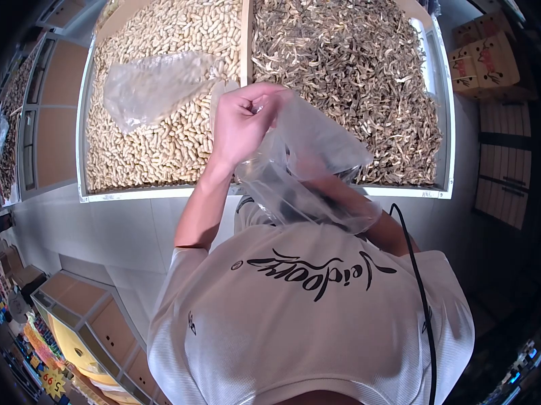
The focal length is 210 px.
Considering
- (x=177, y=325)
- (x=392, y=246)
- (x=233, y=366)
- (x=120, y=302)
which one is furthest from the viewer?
(x=120, y=302)

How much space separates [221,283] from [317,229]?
0.194 meters

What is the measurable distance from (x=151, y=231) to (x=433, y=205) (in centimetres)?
289.2

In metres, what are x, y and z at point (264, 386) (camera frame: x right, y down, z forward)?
(-0.008, 0.151, 0.120)

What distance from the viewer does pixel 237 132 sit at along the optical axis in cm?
21.8

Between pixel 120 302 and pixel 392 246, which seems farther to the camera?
pixel 120 302

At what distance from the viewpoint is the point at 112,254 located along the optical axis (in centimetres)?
190.7

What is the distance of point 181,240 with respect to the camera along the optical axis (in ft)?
1.153

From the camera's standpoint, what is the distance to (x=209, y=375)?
0.137 metres

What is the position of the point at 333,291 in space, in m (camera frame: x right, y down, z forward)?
(0.069, 0.099, 0.207)

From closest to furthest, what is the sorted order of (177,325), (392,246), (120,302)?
(177,325)
(392,246)
(120,302)

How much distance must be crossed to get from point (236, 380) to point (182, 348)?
0.078m

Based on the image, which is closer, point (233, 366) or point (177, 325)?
point (233, 366)

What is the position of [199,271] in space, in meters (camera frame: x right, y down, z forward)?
(-0.106, 0.099, 0.280)

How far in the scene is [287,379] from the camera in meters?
0.123

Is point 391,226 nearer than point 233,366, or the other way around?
point 233,366

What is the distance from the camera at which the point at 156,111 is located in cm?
48.0

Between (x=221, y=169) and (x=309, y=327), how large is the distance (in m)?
0.205

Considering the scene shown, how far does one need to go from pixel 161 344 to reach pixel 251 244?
0.201 m

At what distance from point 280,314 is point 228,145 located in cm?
19.1

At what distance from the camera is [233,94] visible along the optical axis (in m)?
0.201

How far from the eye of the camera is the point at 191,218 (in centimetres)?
32.5

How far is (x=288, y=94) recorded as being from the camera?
21.2 cm
